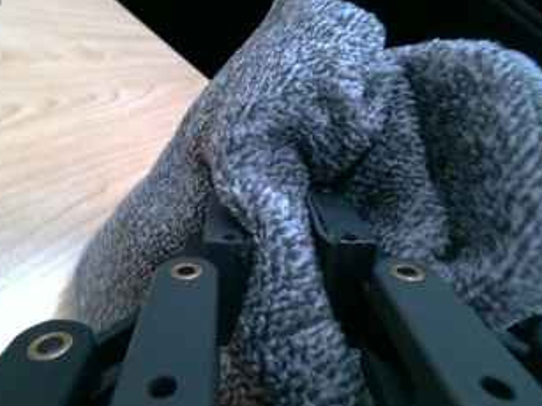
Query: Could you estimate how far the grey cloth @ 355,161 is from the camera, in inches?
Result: ~4 in
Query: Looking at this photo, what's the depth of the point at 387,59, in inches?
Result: ~4 in
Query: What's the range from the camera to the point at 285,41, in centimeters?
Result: ~10 cm
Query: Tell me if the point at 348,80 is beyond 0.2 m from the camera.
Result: no
